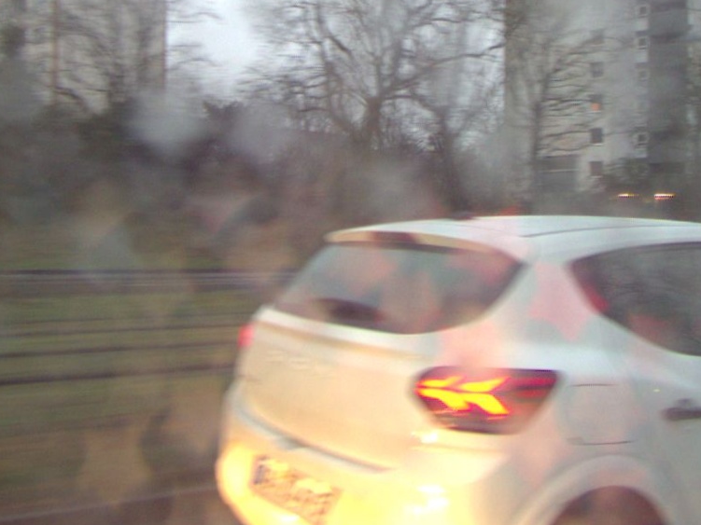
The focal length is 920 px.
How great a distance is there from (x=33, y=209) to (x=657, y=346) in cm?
2541

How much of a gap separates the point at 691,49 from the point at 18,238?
29.4m

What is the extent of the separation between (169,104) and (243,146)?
306 cm

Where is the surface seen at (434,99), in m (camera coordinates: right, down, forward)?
(3.07, -5.81, 33.96)

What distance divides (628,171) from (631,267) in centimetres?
4194

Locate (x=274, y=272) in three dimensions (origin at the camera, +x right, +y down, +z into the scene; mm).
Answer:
(-221, 27, 2659)

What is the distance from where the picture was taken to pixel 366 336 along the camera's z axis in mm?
2584

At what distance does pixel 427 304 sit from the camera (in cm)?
262

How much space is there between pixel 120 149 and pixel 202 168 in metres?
2.81

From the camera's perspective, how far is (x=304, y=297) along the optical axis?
255cm

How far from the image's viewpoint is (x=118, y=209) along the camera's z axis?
27519mm

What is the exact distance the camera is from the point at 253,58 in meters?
50.1

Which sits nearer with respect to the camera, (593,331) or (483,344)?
(483,344)

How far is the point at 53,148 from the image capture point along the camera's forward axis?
27.4 metres

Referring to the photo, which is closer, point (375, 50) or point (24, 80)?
point (375, 50)

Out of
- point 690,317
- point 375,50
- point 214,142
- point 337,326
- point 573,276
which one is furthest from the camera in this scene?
point 214,142

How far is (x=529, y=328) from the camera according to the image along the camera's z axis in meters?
3.07

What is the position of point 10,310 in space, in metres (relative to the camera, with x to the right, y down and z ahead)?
(-4.72, 0.64, 12.52)

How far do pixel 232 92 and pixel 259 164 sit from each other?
2.57 metres

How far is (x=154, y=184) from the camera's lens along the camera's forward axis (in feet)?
96.7

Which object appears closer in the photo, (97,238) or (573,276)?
(573,276)

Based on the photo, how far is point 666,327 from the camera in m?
3.17

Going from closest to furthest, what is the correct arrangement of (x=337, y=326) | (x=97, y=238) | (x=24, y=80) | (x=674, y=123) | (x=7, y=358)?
(x=337, y=326)
(x=7, y=358)
(x=97, y=238)
(x=24, y=80)
(x=674, y=123)
